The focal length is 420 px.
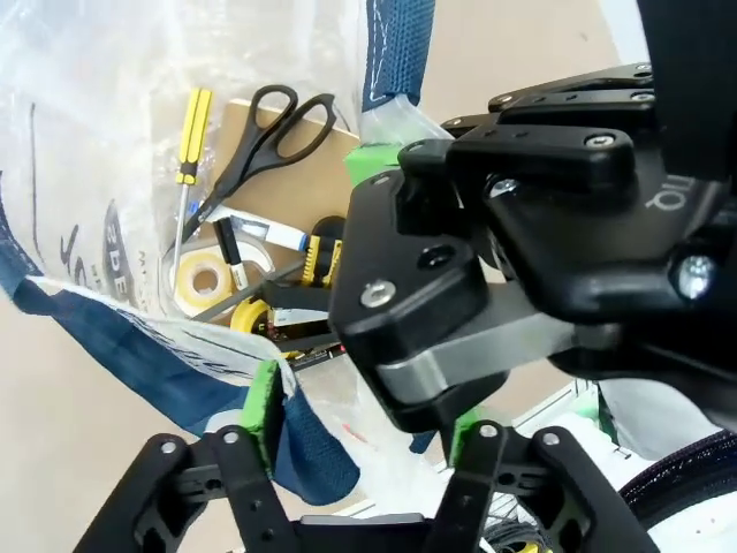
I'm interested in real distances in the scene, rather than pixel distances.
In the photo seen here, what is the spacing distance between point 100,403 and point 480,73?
538 millimetres

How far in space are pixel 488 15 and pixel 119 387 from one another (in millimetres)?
574

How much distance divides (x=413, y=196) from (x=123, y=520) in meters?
0.103

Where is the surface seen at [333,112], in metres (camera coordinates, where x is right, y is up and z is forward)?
(-0.033, 0.163, 0.378)

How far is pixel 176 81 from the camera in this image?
32.5cm

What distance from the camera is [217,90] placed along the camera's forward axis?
1.117ft

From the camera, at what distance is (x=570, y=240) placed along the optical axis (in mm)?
62

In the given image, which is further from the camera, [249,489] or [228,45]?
[228,45]

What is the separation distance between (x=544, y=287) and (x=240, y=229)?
34.5 centimetres

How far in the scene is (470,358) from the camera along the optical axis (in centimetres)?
6.8

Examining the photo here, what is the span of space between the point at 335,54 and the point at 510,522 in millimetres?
866

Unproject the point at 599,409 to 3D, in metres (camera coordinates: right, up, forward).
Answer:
(0.484, -0.267, 0.752)

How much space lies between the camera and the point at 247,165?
35.7cm

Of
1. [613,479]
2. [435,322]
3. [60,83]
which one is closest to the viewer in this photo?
[435,322]

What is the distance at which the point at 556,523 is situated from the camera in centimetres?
8.6

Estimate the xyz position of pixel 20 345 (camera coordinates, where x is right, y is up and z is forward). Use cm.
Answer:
(-35.2, -6.4, 31.3)

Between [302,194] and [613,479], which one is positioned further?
[613,479]

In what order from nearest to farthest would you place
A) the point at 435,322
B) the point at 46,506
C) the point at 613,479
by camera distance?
the point at 435,322 → the point at 46,506 → the point at 613,479

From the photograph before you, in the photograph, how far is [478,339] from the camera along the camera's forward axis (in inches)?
2.61

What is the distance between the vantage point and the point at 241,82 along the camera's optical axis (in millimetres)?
346

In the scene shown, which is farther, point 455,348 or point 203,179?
point 203,179

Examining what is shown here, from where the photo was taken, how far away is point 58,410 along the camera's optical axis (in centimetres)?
33.5

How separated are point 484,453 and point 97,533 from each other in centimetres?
9.3
